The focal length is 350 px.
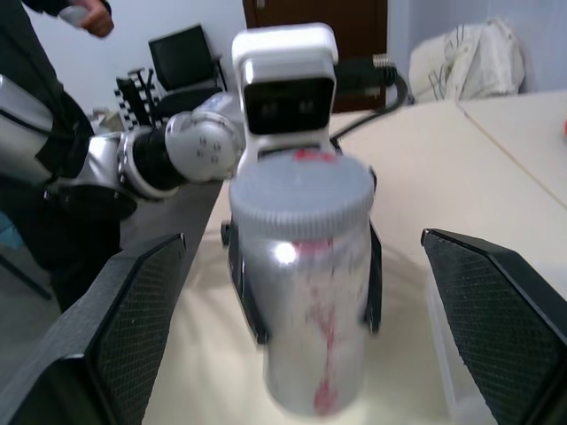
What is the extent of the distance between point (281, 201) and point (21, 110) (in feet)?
0.929

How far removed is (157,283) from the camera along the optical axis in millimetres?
80

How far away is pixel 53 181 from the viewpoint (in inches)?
12.23

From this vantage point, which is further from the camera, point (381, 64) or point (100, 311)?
point (381, 64)

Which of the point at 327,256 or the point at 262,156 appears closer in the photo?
the point at 327,256

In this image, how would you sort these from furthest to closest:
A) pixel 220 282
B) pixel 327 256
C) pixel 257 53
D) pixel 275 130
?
pixel 220 282 > pixel 275 130 > pixel 257 53 > pixel 327 256

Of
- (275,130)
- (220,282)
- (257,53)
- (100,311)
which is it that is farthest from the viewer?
(220,282)

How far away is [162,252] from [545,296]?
7.9cm

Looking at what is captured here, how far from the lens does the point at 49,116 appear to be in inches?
12.13

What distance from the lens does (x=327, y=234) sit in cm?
10.5

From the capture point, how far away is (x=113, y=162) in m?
0.310

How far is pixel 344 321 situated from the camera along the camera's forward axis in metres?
0.123

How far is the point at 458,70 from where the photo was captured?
4.083 feet

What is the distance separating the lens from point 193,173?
290 millimetres

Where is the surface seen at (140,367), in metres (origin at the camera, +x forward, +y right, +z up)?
(0.070, -0.027, -0.032)

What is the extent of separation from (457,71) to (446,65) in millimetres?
124

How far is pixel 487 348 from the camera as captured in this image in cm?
7.3

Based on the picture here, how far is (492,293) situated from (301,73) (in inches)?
4.50

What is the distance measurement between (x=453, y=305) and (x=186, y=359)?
0.819 feet

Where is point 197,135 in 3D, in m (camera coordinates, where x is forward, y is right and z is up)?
(0.270, -0.062, 0.056)

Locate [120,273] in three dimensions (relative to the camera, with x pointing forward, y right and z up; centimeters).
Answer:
(7.1, -3.2, -1.3)
